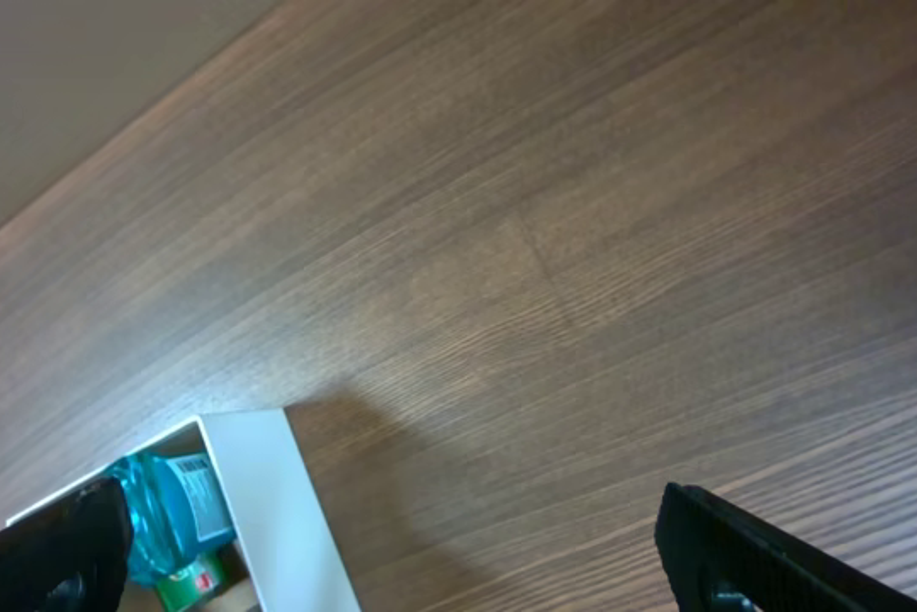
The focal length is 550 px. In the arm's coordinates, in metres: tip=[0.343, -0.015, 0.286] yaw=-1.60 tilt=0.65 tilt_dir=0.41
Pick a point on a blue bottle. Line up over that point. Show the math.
Blue bottle: pixel (180, 519)
Going straight down, the gripper lands at: (544, 417)
Gap right in the image ≈ -0.213 m
Gap up in the image ≈ -0.062 m
Image right, in the arm's axes = (cos(yaw), sin(yaw)) = (cos(-1.60), sin(-1.60)) = (-0.029, -1.000)
Image up, in the arm's axes = (-sin(yaw), cos(yaw)) = (1.000, -0.029)
Move = gap right × image right + gap up × image up = -0.213 × (-0.029, -1.000) + (-0.062) × (1.000, -0.029) = (-0.056, 0.215) m
Target = tip + move = (0.343, -0.015) + (-0.056, 0.215) = (0.287, 0.200) m
Length of the move = √((-0.056)² + 0.215²) = 0.222 m
Lined up to begin with (within 0.02 m)? 0.222 ≥ 0.02, so no
